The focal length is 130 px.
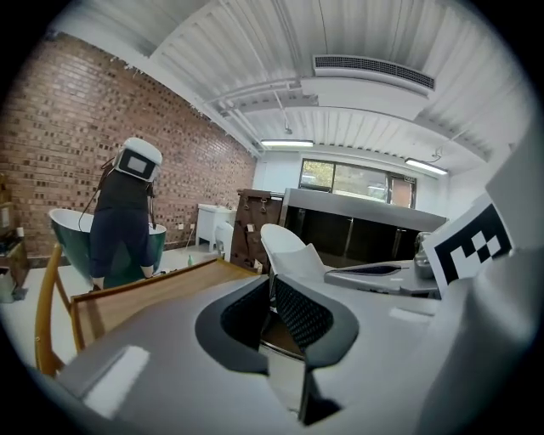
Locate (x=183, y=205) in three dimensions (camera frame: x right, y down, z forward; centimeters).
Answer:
(-153.3, -14.8, 194.2)

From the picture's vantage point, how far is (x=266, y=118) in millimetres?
2453

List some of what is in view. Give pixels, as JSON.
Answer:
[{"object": "white chair", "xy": [288, 250]}]

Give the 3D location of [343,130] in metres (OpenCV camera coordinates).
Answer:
(1.578, -1.851, 2.330)

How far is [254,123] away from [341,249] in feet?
10.438

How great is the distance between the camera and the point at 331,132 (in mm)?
2525

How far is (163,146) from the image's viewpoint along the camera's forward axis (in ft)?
4.563

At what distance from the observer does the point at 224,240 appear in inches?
73.22

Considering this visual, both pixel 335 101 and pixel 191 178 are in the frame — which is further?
pixel 191 178

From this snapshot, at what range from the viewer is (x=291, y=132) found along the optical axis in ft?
7.594

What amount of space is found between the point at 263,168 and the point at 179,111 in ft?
8.908

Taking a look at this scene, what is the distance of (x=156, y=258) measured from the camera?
111.3 centimetres

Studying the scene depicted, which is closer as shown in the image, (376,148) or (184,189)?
(184,189)

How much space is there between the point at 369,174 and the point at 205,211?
4.287m

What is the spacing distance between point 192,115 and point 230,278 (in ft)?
8.280

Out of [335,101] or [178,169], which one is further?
[178,169]

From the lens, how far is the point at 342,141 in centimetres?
276.8

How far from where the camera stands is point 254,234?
0.575 metres
